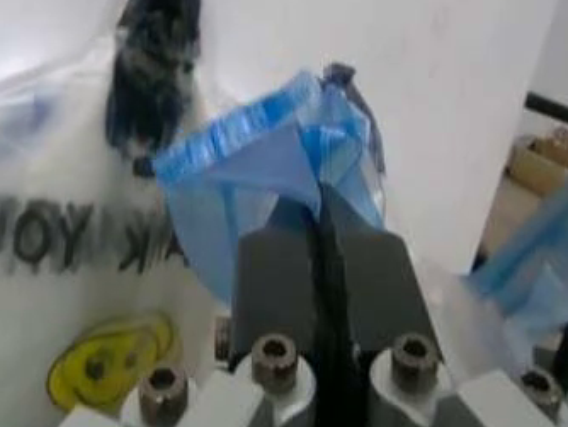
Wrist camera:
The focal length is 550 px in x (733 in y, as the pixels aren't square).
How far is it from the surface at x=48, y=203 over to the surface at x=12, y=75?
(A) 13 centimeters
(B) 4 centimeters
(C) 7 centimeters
C
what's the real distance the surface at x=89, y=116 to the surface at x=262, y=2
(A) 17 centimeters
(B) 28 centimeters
A
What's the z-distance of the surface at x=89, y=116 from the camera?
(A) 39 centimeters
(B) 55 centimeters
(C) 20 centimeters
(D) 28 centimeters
A
